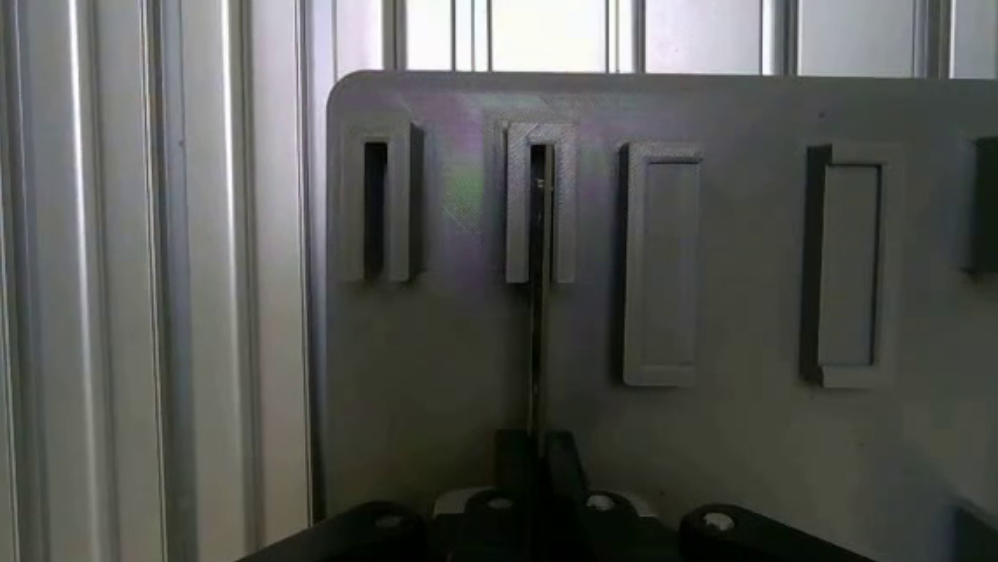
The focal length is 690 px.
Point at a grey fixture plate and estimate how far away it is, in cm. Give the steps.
Position in the image: (431, 391)
Edges: (678, 514), (686, 78)
Size in the image = √((686 - 678)² + (514 - 78)²) = 436 px
True size ≈ 11.0 cm
Distance from the camera = focal length · true size / size in the image = 690 · 11.0 / 436 = 17.4 cm
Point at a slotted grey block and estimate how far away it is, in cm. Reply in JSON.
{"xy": [541, 208], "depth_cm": 15.1}
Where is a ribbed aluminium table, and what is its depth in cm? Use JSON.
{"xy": [117, 252], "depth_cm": 18.1}
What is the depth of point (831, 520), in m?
0.17
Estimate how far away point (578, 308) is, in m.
0.17
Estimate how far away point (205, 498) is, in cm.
18.3
